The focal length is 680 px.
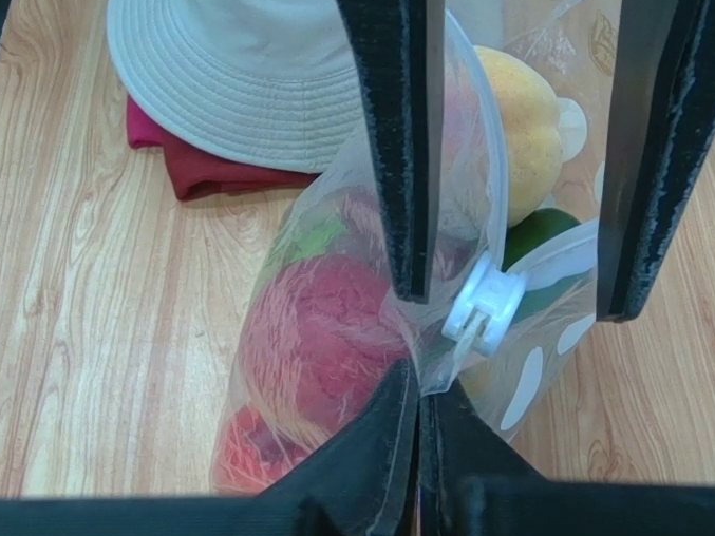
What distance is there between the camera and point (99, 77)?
0.46 meters

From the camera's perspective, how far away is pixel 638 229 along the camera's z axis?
0.10m

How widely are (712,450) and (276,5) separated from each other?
0.33 metres

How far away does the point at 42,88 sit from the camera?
1.482ft

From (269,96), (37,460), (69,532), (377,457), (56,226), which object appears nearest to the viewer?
(69,532)

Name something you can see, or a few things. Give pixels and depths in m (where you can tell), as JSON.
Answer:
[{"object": "zip-top bag", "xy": [304, 290]}, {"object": "hat", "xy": [225, 52], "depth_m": 0.371}]

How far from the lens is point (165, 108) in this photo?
1.332 ft

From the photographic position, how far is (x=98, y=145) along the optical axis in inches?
17.04

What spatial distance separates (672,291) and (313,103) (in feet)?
0.78

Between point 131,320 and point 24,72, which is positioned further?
point 24,72

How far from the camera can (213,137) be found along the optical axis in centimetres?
40.0

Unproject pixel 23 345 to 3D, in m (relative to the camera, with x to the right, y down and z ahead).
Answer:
(-0.174, 0.041, 0.370)

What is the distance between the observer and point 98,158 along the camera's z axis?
428 mm

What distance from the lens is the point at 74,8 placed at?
0.48 m

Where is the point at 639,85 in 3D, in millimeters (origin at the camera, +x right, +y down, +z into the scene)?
(40, -26, 94)

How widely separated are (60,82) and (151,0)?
8.4cm

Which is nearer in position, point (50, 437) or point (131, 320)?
point (50, 437)

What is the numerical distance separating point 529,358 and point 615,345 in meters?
0.21
